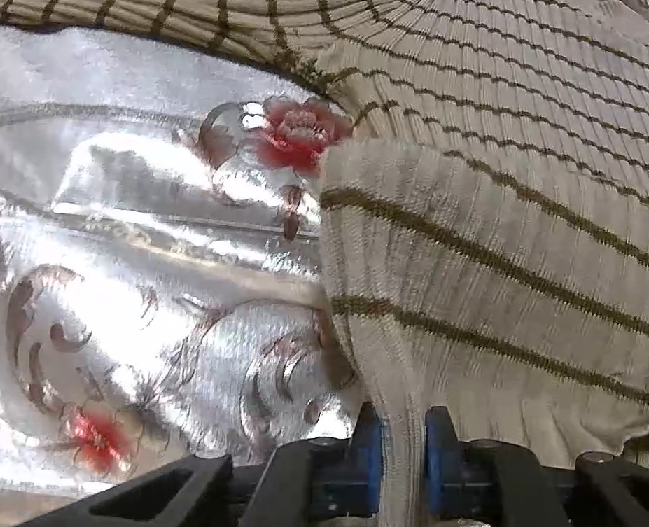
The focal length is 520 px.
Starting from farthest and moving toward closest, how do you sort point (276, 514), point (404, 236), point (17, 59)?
1. point (17, 59)
2. point (404, 236)
3. point (276, 514)

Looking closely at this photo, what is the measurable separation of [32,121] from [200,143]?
0.260 feet

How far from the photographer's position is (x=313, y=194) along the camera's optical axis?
20.3cm

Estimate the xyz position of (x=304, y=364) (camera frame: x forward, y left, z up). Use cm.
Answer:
(17.1, 0.7, -3.3)

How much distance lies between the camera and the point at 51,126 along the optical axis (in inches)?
7.67

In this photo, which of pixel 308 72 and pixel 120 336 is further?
pixel 308 72

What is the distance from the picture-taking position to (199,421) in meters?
0.15

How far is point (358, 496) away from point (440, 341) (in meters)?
0.07

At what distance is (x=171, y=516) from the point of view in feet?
0.23

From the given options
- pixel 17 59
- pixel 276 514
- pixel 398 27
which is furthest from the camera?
pixel 398 27

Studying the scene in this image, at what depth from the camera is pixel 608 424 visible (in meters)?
0.15

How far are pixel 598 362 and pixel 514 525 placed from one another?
4.63 inches

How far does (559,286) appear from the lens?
163mm

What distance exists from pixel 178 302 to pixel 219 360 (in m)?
0.02

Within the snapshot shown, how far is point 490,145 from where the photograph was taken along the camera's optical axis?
22.6 centimetres

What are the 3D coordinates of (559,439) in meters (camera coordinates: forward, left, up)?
(0.149, -0.075, -0.057)

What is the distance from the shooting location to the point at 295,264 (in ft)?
0.62

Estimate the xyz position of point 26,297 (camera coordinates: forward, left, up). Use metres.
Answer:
(0.159, 0.104, -0.010)

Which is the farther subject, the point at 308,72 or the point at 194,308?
the point at 308,72

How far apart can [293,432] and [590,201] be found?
0.13 meters

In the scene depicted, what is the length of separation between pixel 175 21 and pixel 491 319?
19.6 cm

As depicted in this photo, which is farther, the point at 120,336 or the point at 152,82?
the point at 152,82

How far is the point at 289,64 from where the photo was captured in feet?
0.77
